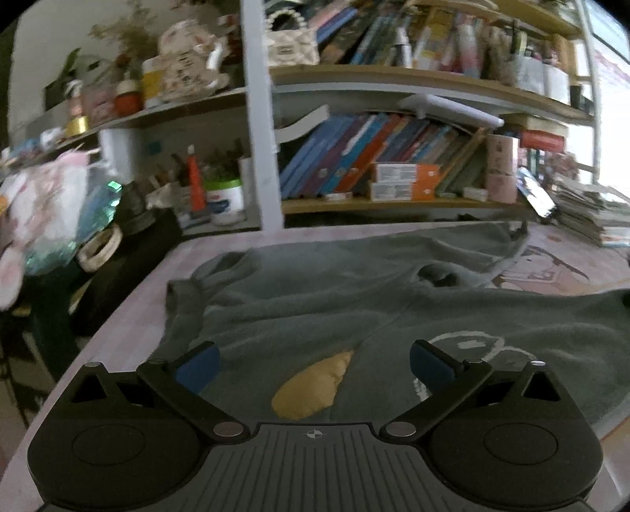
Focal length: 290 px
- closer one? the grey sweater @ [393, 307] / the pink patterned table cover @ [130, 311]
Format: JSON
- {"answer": "grey sweater"}
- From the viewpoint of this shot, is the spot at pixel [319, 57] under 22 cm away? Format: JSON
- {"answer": false}
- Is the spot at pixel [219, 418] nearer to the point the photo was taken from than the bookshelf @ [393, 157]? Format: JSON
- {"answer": true}
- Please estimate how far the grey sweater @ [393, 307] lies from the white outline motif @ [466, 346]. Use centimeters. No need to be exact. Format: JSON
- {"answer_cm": 8}
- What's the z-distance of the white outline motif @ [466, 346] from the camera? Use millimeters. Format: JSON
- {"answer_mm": 228}
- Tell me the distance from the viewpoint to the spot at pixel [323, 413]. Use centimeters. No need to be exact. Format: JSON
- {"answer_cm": 18}
